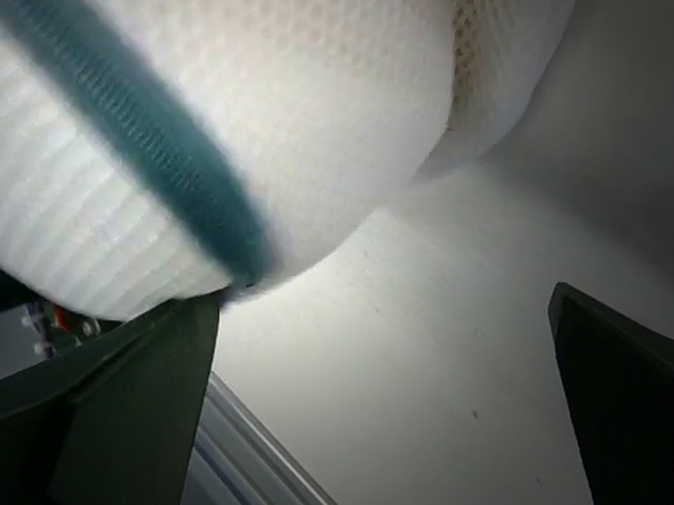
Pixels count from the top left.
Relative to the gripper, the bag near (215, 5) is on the left.
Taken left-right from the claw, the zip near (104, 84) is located 0.040 meters to the left.
